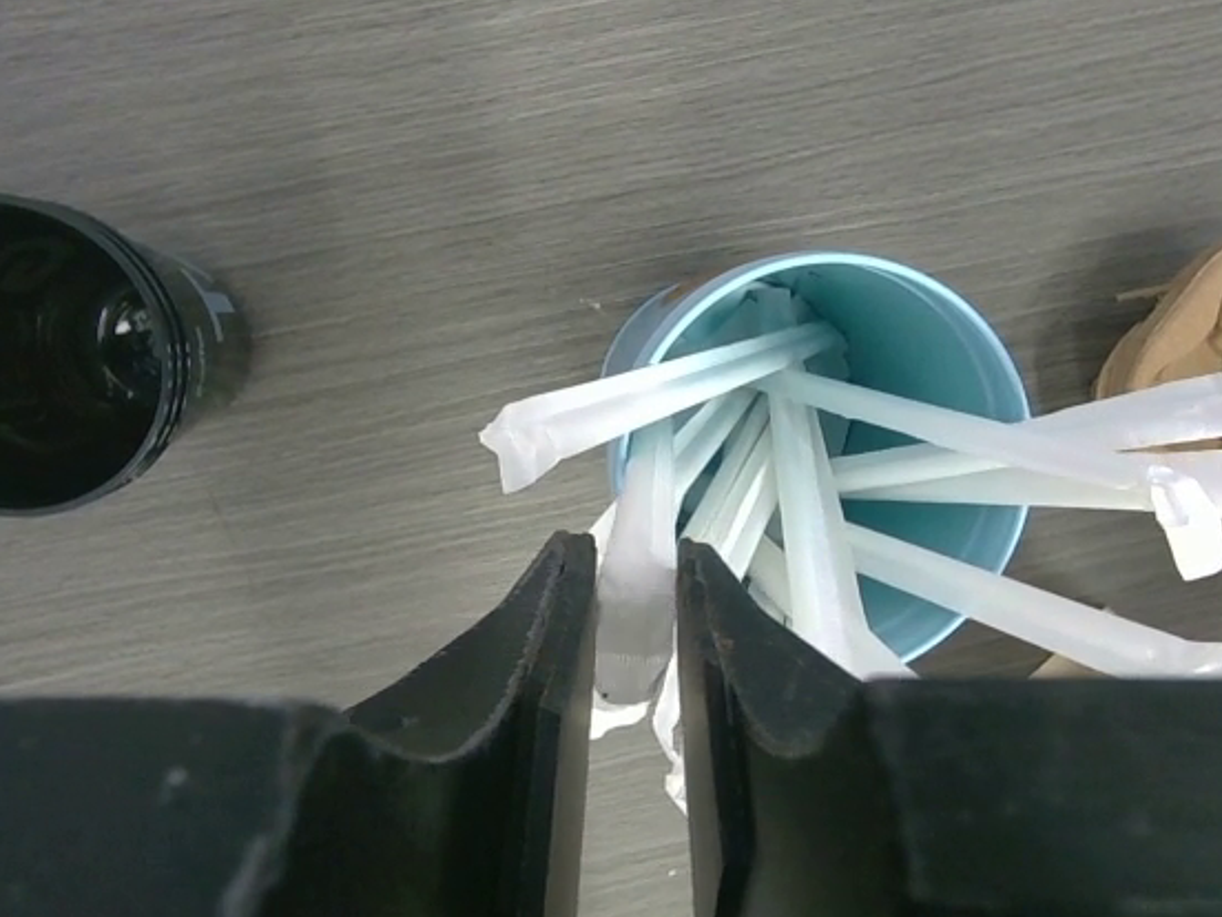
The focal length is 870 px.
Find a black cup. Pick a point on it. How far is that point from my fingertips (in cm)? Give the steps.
Where the fingertips would meet: pixel (633, 552), depth ≈ 14.9 cm
Black cup: pixel (87, 342), depth ≈ 31.5 cm
Ahead = object depth − fingertip depth = 31.5 − 14.9 = 16.6 cm
Right of the fingertips ≈ -20.4 cm
Down from the fingertips ≈ -5.6 cm
Distance = √(ahead² + right² + down²) = √(16.6² + (-20.4)² + (-5.6)²) = 26.9 cm
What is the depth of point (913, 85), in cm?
34.9
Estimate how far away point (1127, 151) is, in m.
0.359
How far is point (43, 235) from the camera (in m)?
0.269
